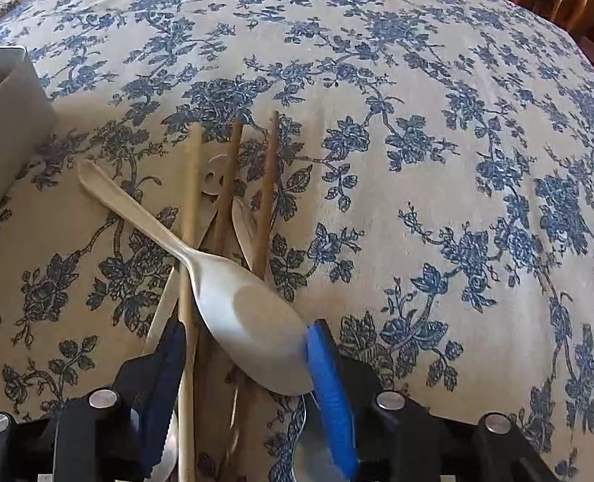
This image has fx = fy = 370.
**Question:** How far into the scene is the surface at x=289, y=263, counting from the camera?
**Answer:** Its depth is about 156 mm.

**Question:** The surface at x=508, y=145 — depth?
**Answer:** Around 216 mm.

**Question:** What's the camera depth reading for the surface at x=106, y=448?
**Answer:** It's roughly 61 mm from the lens.

